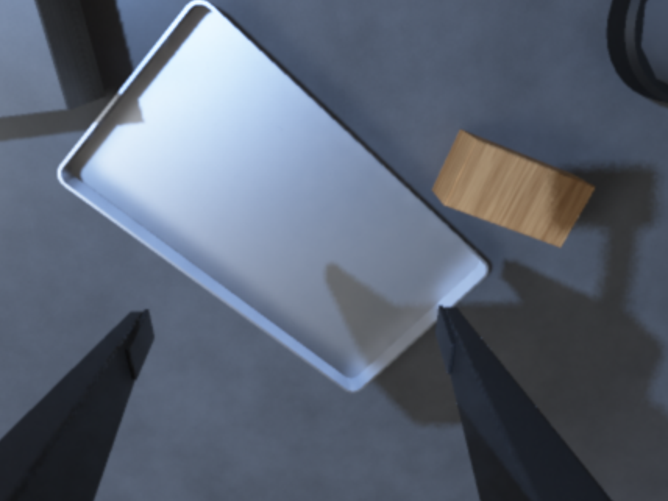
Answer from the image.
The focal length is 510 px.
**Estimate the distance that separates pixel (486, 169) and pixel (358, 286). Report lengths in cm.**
10.6 centimeters

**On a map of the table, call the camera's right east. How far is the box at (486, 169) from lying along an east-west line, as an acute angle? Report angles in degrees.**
21°

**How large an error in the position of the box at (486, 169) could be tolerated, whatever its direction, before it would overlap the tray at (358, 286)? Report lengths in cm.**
0.8 centimeters

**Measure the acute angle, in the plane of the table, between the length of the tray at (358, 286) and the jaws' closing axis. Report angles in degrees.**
43°

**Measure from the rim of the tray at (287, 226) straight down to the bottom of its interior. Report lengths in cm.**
1.3 centimeters

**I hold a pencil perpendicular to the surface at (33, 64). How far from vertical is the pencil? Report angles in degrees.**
0°

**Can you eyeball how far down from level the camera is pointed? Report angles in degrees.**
66°

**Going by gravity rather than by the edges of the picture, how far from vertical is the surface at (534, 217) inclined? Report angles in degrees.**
90°

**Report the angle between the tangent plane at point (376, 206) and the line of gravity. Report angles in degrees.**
90°

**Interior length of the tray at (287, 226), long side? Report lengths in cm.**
21.7 centimeters

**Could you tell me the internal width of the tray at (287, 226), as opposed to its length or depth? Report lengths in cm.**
11.8 centimeters

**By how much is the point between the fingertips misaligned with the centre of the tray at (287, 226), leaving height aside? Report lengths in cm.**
1.8 centimeters

